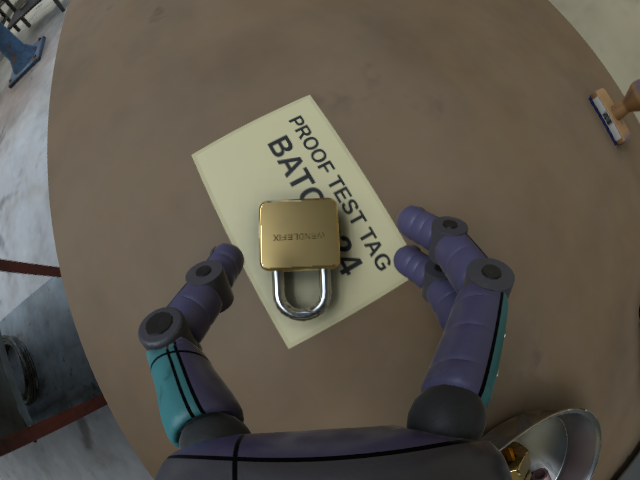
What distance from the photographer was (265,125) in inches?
6.57

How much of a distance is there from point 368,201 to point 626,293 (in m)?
0.27

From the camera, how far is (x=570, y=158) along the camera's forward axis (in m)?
0.17

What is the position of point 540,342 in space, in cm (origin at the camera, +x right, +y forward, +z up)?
(15.2, 14.9, -7.0)

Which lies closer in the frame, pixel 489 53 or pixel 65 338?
pixel 489 53

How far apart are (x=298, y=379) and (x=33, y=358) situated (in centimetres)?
134.8

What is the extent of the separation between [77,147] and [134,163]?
0.237 feet

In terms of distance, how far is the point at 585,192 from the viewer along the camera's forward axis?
16.7 cm

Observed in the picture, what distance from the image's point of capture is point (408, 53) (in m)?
0.18

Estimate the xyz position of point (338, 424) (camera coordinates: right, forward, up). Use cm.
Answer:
(1.1, 14.1, -10.5)

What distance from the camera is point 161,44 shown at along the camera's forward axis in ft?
0.59

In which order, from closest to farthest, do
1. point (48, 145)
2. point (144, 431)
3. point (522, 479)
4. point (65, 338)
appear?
1. point (522, 479)
2. point (144, 431)
3. point (48, 145)
4. point (65, 338)

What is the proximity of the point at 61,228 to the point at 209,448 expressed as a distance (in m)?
0.22

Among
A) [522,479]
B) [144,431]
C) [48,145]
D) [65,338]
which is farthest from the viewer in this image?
[65,338]

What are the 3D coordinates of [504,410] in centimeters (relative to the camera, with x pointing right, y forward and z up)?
(12.3, 14.2, -11.4)

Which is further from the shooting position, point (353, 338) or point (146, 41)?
point (146, 41)

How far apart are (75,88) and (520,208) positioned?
1.271 feet

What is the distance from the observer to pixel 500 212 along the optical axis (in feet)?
0.53

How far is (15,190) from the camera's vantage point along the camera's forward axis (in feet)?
3.22

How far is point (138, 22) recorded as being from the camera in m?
0.19

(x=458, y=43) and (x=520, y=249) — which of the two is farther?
(x=458, y=43)

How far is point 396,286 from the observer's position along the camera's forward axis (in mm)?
153

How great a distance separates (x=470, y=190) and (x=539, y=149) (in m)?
0.09
